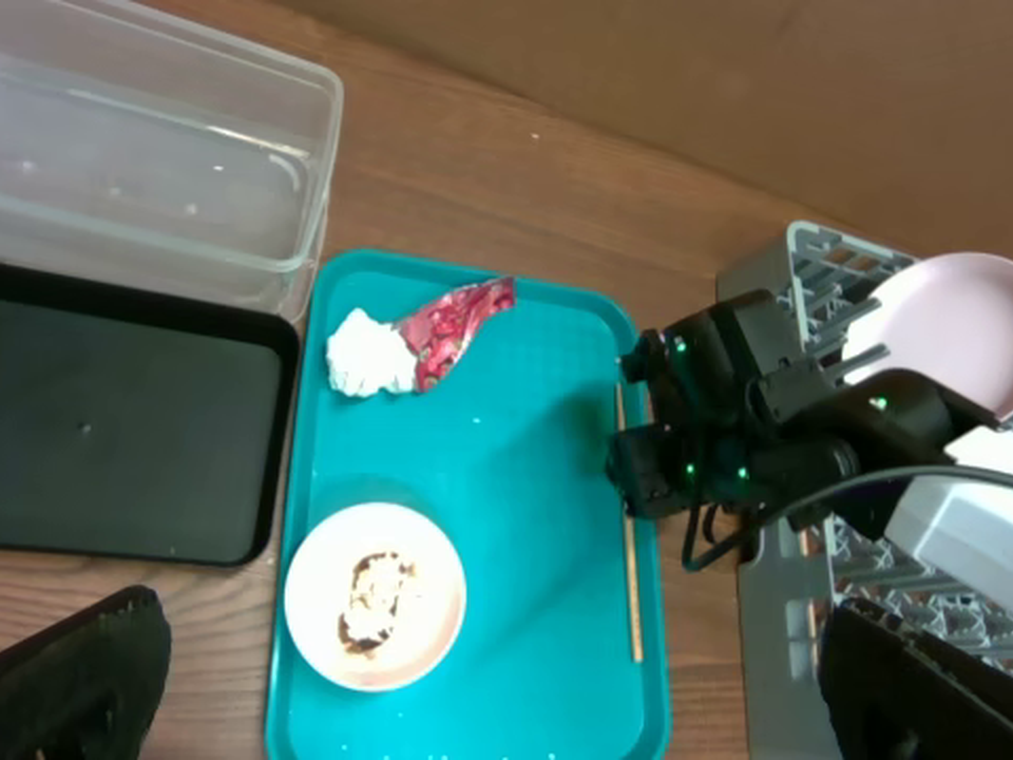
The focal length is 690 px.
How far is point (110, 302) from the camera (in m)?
0.490
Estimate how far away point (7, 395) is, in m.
0.464
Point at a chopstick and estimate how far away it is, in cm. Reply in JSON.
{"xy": [638, 655], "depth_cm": 55.7}
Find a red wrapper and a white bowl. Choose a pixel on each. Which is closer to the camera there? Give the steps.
Red wrapper: at (437, 330), depth ≈ 57.1 cm
White bowl: at (372, 528), depth ≈ 48.3 cm
Comparison: 48.3 < 57.1
Answer: white bowl
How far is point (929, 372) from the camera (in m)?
0.642
